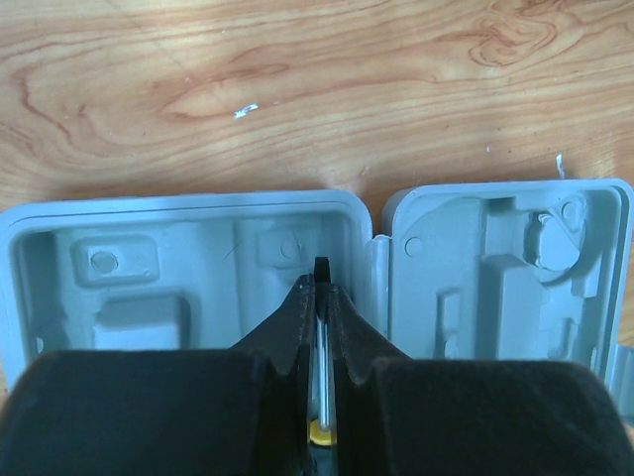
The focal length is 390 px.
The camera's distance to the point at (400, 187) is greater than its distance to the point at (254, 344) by 0.08 meters.
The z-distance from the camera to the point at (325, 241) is 0.15 meters.
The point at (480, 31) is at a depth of 0.16 meters.
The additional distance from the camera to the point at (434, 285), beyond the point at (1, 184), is 0.04 meters.
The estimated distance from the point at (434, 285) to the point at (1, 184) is 0.17 meters.
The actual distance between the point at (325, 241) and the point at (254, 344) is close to 0.07 meters.
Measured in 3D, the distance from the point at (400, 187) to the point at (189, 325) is 0.10 meters.
